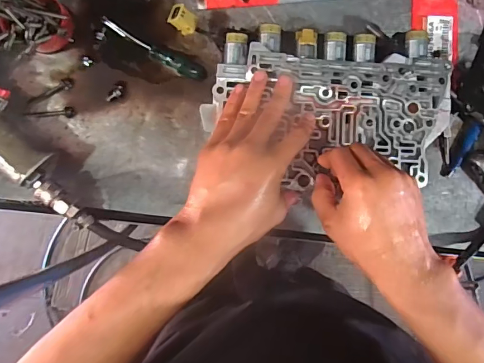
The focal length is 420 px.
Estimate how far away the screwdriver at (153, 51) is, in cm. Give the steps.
Edges: (101, 25), (206, 74)
Actual span parallel to the image plane: about 14.1 cm
Span in the image = sqrt((206 - 101)^2 + (74 - 25)^2) = 116 px
Distance = focal length * actual span / span in the image = 420 * 14.1 / 116 = 51.1 cm
